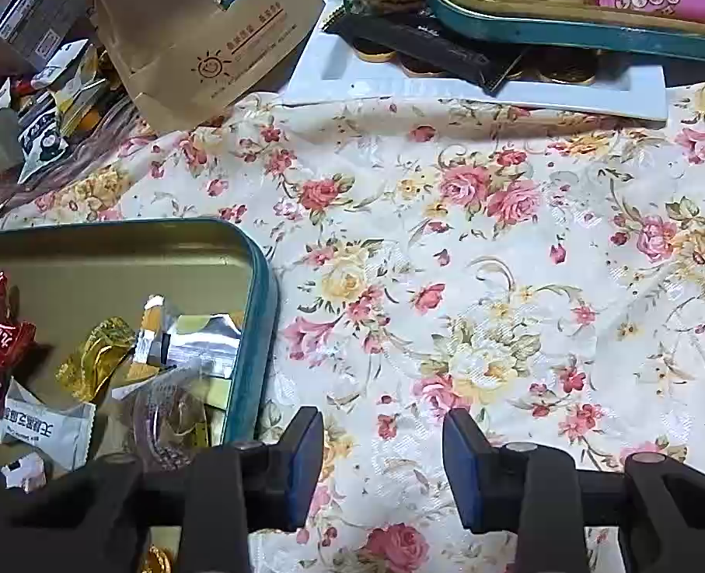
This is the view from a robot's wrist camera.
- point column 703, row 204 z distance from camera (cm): 25.4
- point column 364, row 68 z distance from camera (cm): 35.7
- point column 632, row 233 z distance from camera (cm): 25.7
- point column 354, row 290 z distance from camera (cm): 28.7
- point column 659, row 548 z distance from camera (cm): 6.0
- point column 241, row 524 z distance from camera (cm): 7.1
